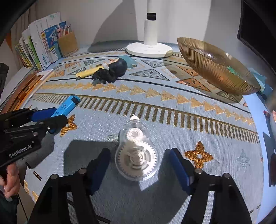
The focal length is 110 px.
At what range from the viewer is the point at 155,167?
10.5 cm

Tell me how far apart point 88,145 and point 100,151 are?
1.9cm

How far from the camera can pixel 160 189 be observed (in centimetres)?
9.8

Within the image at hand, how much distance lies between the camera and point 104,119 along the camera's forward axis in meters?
0.15

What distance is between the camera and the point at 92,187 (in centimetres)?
6.1

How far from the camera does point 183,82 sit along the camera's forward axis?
0.20 meters

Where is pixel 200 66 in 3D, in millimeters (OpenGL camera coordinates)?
(122, 109, -163)

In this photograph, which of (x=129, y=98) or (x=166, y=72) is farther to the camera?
(x=166, y=72)

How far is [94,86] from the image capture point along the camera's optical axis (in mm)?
197

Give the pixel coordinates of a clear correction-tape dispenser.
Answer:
[136,155]

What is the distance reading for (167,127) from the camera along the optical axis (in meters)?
0.14

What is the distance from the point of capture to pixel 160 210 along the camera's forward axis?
0.274 feet

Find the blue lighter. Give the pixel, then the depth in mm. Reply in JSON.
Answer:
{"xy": [66, 108], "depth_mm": 150}

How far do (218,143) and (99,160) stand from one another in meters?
0.16

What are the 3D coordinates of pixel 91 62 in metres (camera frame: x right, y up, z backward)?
(-0.147, 0.185, -0.272)

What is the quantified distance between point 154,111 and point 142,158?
78mm

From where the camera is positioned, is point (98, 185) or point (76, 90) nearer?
point (98, 185)

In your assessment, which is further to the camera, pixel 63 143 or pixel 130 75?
pixel 130 75

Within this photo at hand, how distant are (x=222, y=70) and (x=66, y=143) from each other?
0.28 metres
